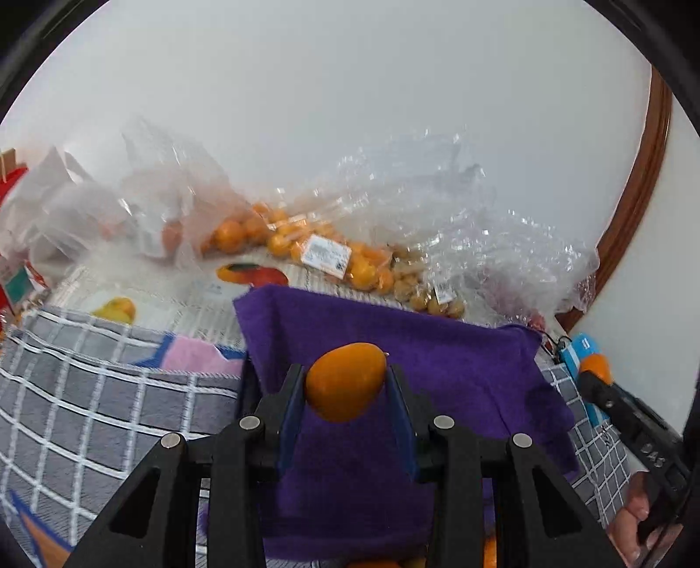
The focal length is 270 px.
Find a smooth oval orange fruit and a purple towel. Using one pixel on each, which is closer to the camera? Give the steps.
Smooth oval orange fruit: at (346, 379), depth ~ 10.5 cm
Purple towel: at (346, 500), depth ~ 14.6 cm
Comparison: 10.5 < 14.6
Closer: smooth oval orange fruit
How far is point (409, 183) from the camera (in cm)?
31.0
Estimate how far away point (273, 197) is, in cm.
33.2
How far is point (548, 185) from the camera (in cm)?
36.1
